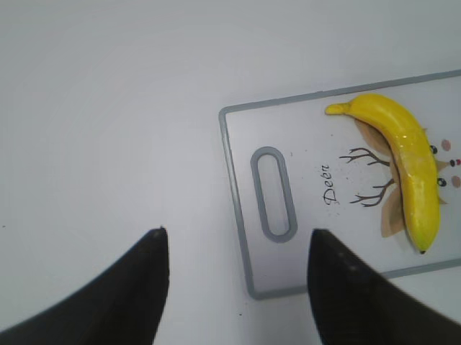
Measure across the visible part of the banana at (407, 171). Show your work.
Physical size ≈ 15.8 cm
Endpoints: (357, 96), (439, 218)
Size in the image = sqrt((439 - 357)^2 + (218 - 96)^2) = 147 px
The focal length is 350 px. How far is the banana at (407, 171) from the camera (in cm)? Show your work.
Distance = focal length * physical size / size in the image = 350 * 15.8 / 147 = 37.6 cm
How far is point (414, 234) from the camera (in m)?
0.383
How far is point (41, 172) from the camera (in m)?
0.420
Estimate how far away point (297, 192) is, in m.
0.412
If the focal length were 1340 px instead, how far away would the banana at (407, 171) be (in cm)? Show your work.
Distance = focal length * physical size / size in the image = 1340 * 15.8 / 147 = 144.0 cm
